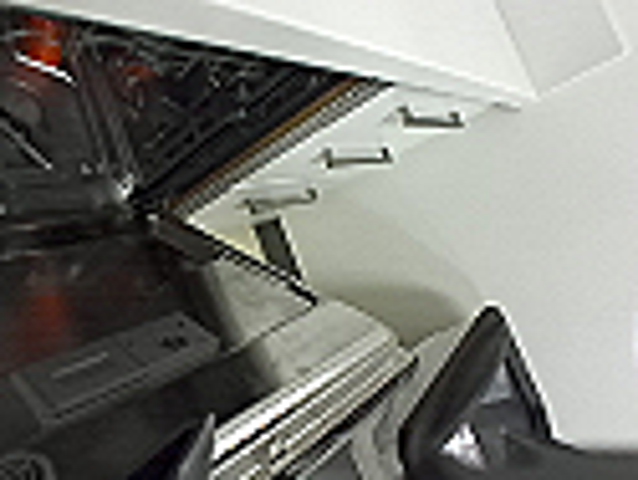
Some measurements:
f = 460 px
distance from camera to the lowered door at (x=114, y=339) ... 50.8 centimetres
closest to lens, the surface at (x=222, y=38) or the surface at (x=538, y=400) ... the surface at (x=222, y=38)
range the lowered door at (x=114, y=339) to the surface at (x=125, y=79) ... 69.9 centimetres
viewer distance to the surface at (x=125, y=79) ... 98.9 centimetres
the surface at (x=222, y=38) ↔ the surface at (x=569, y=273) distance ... 94.6 centimetres
